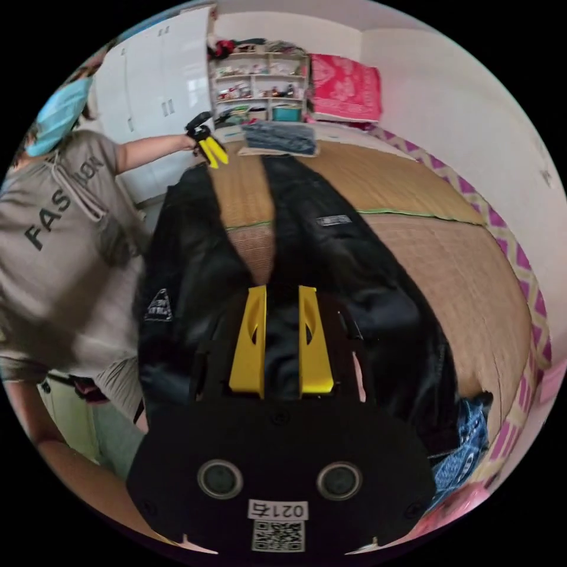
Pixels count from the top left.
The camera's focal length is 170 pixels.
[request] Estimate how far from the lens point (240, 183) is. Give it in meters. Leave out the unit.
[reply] 0.534
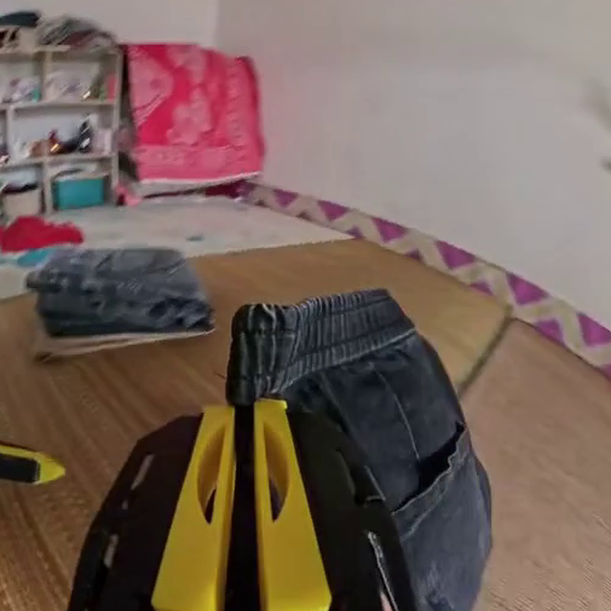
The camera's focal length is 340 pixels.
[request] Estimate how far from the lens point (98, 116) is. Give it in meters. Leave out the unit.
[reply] 2.211
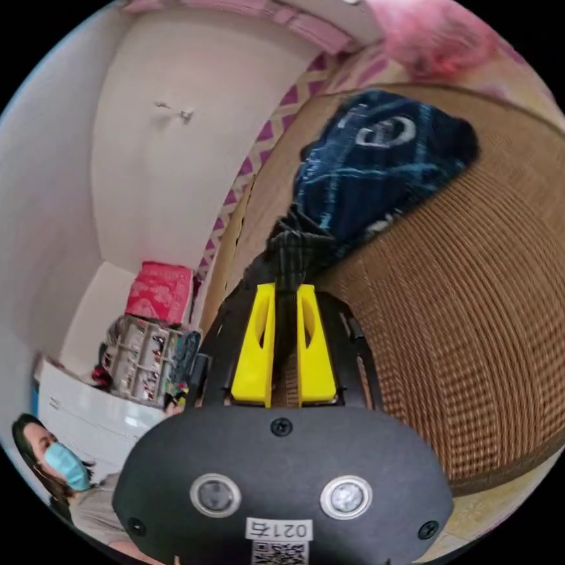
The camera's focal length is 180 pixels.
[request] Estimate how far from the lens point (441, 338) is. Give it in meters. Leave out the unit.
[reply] 0.125
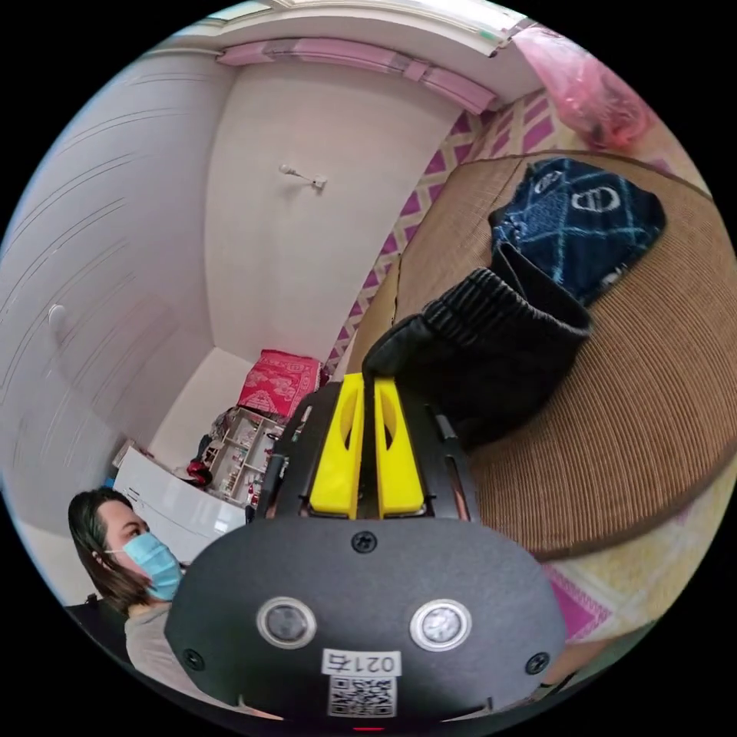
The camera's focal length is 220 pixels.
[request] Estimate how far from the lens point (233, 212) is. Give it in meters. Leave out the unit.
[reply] 1.677
